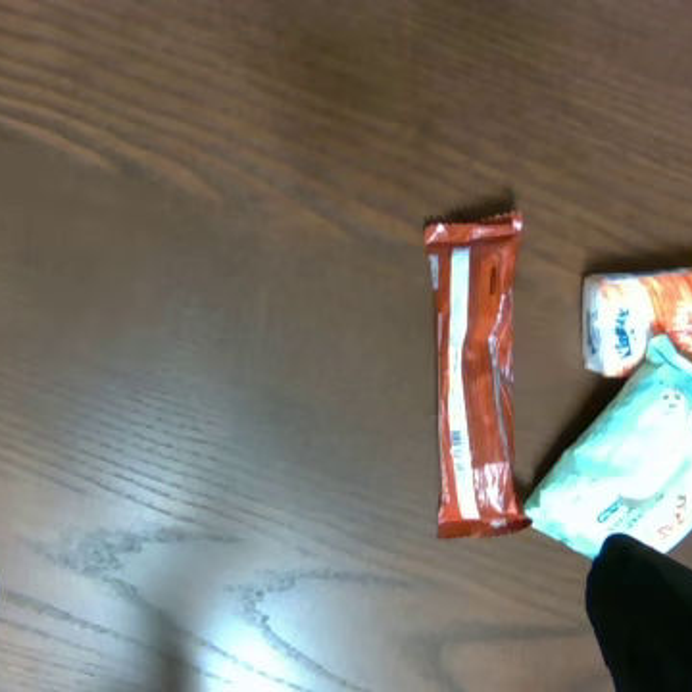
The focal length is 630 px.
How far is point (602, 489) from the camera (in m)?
0.33
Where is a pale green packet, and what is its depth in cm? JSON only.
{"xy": [633, 483], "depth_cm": 32.6}
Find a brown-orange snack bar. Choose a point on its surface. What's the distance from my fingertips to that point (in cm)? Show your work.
Where the fingertips would meet: at (282, 568), depth ≈ 9.5 cm
Brown-orange snack bar: at (473, 248), depth ≈ 34.3 cm
Forward = object depth - fingertip depth = 34.3 - 9.5 = 24.8 cm
Right of the fingertips ≈ 10.3 cm
Down from the fingertips ≈ -8.8 cm
Straight-line distance = √(forward² + right² + down²) = √(24.8² + 10.3² + (-8.8)²) = 28.3 cm
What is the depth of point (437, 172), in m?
0.35
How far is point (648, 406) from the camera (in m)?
0.32
